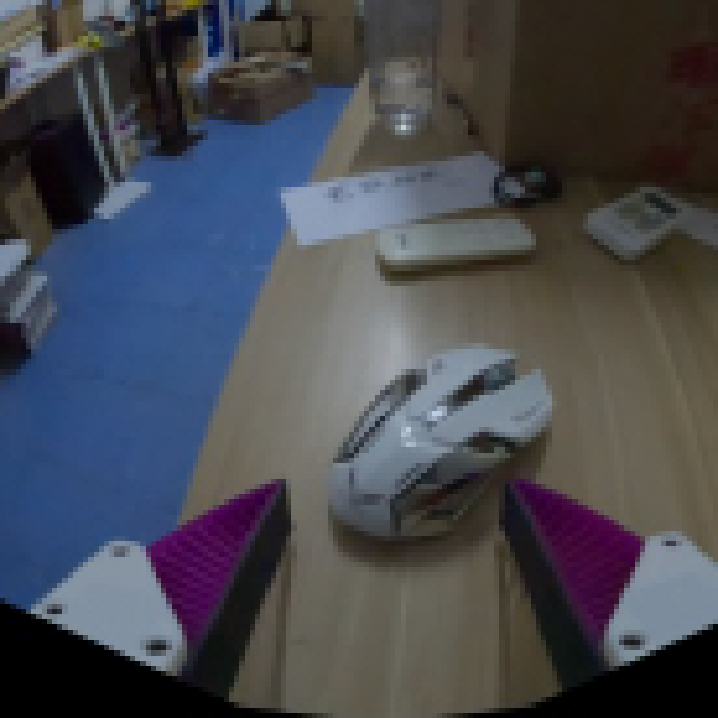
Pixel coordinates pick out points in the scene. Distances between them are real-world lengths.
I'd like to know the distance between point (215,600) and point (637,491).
21.1 cm
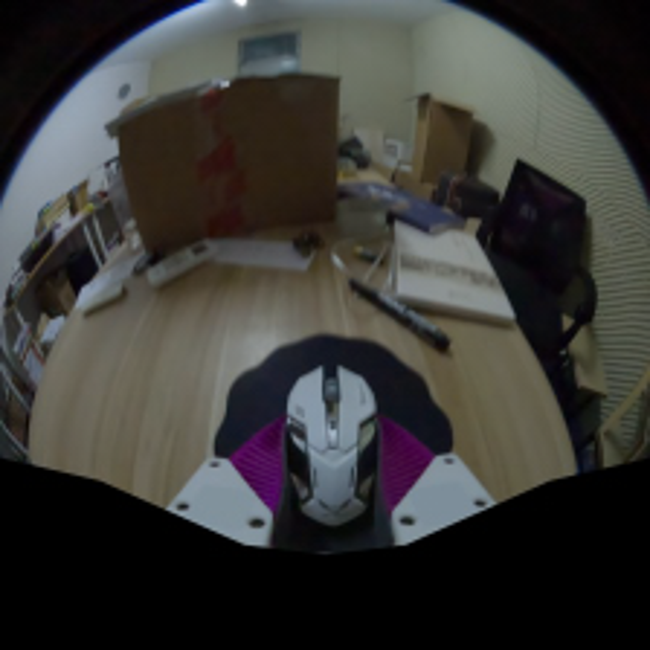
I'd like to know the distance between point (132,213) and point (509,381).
65.8 cm
